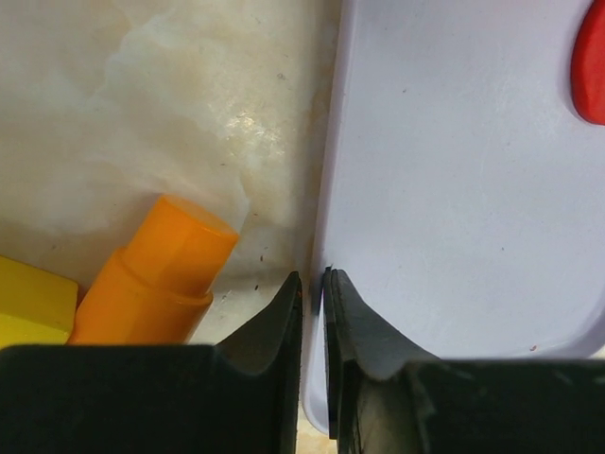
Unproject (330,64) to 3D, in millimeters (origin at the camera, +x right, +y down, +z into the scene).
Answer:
(9, -51, 127)

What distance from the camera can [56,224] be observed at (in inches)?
4.63

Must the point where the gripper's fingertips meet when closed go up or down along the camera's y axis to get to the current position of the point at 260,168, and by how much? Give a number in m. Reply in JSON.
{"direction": "up", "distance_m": 0.038}

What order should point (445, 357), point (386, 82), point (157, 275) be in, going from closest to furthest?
point (157, 275)
point (386, 82)
point (445, 357)

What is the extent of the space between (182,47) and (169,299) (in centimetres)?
6.8

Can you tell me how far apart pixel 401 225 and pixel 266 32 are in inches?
3.40

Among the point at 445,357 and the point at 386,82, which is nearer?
the point at 386,82

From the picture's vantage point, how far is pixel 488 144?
161 millimetres

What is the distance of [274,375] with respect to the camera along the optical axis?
0.06 meters

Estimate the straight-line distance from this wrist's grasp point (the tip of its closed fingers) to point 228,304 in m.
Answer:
0.03

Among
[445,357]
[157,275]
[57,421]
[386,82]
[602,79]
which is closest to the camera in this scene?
[57,421]

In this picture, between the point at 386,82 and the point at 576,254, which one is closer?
the point at 386,82

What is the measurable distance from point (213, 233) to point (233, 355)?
4.2 centimetres

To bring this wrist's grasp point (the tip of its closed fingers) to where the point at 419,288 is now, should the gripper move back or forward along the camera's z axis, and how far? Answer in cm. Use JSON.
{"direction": "forward", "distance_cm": 3.0}

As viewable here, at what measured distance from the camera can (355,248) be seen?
0.16 m

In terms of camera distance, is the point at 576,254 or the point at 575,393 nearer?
the point at 575,393

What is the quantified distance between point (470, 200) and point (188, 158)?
115 millimetres

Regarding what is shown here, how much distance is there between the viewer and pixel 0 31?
97mm

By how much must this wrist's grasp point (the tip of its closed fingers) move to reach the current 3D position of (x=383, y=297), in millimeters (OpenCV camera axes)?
(28, 11, 24)

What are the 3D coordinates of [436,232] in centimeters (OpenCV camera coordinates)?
(5.6, 0.2, 17.0)

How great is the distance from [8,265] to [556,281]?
0.24 meters

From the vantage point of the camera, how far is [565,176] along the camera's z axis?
187 millimetres

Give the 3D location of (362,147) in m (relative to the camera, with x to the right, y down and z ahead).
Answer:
(0.021, -0.028, 0.141)

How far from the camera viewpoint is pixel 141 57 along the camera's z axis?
0.11m

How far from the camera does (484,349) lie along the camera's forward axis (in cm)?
21.8

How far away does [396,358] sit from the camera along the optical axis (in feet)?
0.25

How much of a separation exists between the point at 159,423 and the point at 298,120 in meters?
0.11
